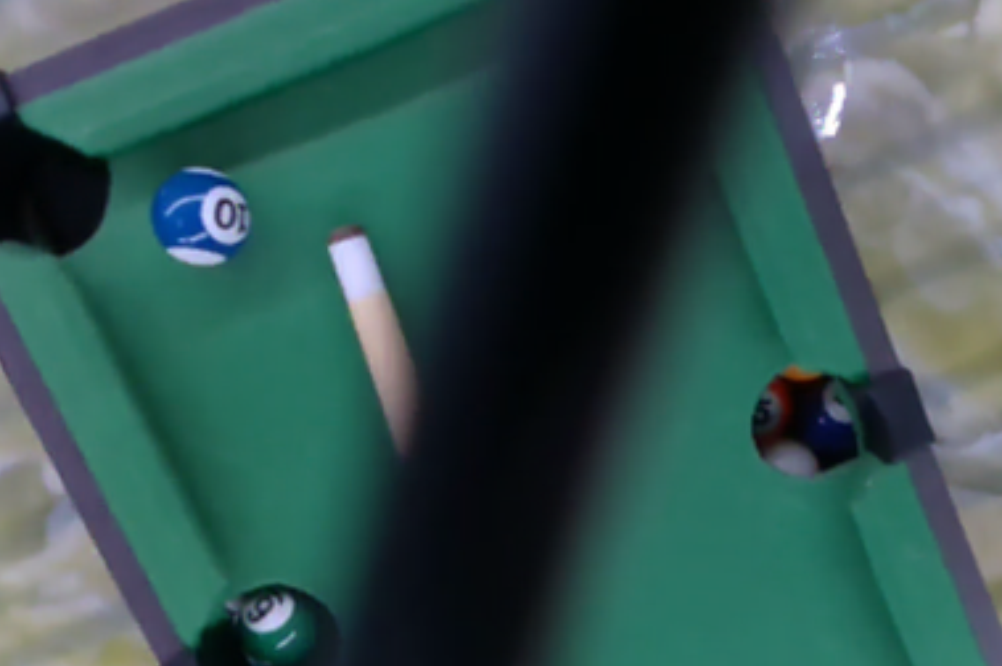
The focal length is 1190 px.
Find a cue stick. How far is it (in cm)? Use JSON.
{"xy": [350, 249], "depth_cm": 33.4}
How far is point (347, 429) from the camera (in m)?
0.354
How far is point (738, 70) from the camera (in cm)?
32.6
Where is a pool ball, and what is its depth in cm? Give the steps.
Pixel: (196, 212)
Endpoints: (167, 251), (234, 184)
Span in pixels = sqrt((234 - 167)**2 + (251 - 184)**2) = 95 px
True span ~ 2.6 cm
Depth = focal length * true span / span in pixels = 1190 * 2.6 / 95 = 32.6 cm
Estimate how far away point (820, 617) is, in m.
0.370
